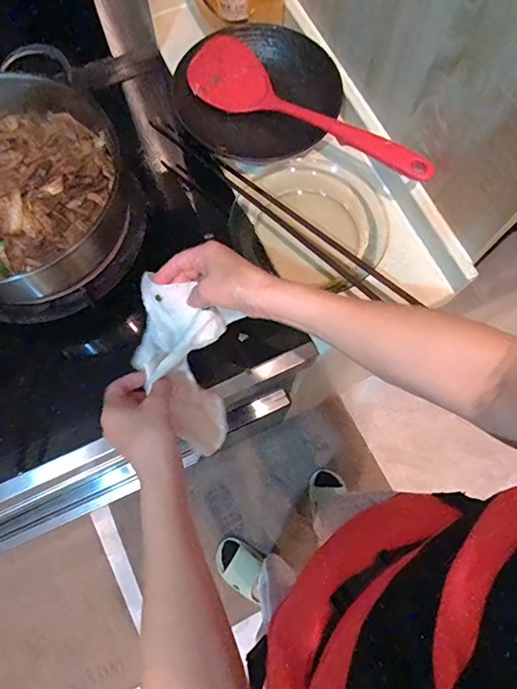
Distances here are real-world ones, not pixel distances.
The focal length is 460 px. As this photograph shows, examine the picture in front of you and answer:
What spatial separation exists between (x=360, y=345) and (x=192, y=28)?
0.61 metres

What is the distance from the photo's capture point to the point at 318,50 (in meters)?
0.63

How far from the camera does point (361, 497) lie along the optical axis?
4.115 feet

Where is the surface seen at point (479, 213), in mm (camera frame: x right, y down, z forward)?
(242, -143, 506)

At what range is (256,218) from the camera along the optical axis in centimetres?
59.6

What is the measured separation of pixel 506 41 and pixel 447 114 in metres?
0.10

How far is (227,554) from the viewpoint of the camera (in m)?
1.19

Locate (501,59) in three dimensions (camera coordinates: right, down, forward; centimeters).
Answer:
(20.9, -24.4, 39.5)

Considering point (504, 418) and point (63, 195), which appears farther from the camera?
point (63, 195)

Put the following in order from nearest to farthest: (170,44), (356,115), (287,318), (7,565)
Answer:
1. (287,318)
2. (356,115)
3. (170,44)
4. (7,565)

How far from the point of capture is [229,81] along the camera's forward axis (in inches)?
24.37

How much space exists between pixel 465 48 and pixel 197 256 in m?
0.31

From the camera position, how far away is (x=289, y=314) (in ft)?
1.38

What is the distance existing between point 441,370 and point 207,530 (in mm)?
977

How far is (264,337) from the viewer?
56.2 centimetres

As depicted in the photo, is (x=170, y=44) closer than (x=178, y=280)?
No

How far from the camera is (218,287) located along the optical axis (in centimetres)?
42.8

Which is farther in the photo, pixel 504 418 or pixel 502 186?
pixel 502 186

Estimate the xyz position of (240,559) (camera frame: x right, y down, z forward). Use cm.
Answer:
(-4.6, 55.5, 119.2)

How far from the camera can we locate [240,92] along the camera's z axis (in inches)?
24.33

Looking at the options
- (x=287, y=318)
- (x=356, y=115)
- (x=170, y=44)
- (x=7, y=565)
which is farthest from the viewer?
(x=7, y=565)

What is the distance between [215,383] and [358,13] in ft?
1.55

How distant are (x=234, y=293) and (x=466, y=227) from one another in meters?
0.29
